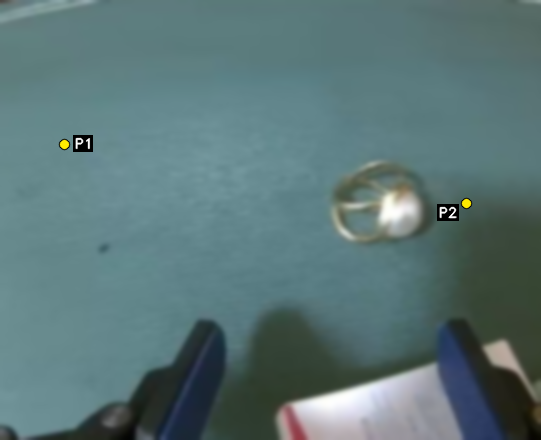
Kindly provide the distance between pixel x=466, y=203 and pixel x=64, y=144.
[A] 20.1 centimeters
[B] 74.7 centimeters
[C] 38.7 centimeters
[A] 20.1 centimeters
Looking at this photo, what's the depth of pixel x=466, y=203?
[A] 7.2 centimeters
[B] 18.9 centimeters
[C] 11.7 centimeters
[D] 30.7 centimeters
[B] 18.9 centimeters
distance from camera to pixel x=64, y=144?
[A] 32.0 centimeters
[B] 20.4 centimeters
[B] 20.4 centimeters
